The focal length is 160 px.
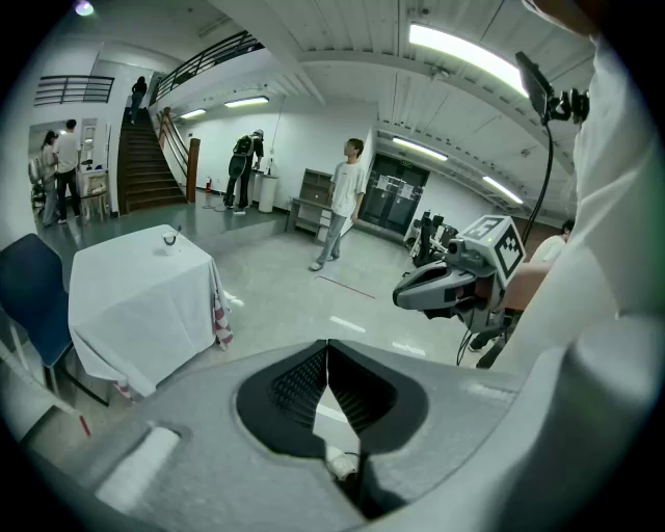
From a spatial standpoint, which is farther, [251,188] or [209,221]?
[251,188]

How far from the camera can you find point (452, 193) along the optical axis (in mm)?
4229

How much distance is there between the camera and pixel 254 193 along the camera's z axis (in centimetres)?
339.2

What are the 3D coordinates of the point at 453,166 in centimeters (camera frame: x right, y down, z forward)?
(347.6, -277.5, 332.2)

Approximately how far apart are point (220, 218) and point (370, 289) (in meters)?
2.512

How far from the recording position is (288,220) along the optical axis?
10.093 ft

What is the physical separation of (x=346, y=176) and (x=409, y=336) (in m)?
1.950

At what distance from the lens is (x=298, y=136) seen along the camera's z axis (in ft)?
8.807

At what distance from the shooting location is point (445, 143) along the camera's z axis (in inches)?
97.55

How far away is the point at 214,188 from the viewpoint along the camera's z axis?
3668 mm

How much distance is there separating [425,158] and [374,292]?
14.423 ft

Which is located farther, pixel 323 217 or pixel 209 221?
pixel 323 217

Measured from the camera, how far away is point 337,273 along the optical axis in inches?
87.85

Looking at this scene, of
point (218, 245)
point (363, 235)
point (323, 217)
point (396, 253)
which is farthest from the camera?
point (363, 235)

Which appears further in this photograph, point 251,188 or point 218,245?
point 251,188

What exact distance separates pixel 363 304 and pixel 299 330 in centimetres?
82.6

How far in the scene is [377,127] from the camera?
2.768 metres

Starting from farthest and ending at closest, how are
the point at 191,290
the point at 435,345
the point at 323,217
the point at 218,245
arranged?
the point at 323,217 → the point at 218,245 → the point at 435,345 → the point at 191,290

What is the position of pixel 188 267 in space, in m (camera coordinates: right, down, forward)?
(-0.589, 0.012, 0.519)

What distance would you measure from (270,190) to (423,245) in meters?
2.998

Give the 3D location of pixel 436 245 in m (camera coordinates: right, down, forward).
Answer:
(1.998, -0.356, 2.607)

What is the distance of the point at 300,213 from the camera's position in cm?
326.2

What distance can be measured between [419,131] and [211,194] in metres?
5.331
